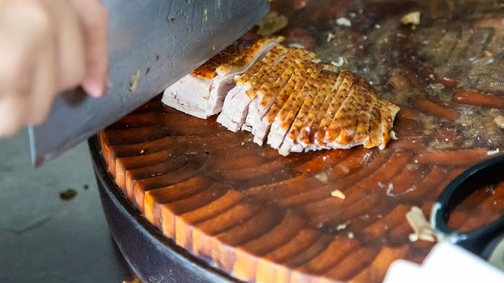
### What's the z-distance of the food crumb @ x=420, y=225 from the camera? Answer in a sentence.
It's 544 mm away.

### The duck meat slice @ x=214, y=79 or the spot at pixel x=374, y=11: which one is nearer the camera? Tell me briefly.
The duck meat slice @ x=214, y=79, I think.

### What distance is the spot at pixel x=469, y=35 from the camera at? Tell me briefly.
704 mm from the camera.

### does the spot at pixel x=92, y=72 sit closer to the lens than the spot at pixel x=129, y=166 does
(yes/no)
Yes

